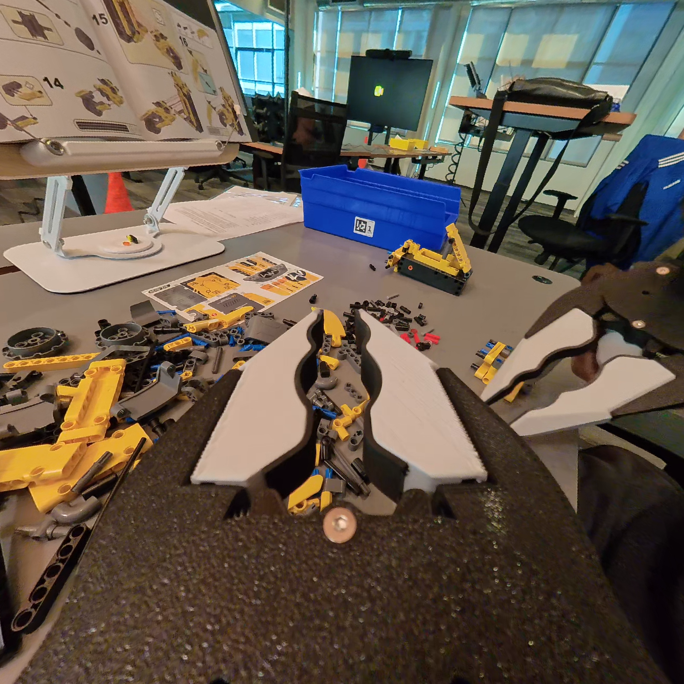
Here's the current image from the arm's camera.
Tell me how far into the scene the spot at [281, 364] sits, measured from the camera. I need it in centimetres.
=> Approx. 9.7 cm.
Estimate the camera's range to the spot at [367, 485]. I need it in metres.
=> Approx. 0.189 m.
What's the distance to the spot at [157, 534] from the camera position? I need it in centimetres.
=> Approx. 5.4 cm.
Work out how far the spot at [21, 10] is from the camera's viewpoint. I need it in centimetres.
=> Approx. 22.1 cm.
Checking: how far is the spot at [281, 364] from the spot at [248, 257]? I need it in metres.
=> Approx. 0.402 m.
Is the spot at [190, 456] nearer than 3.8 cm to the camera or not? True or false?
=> False.
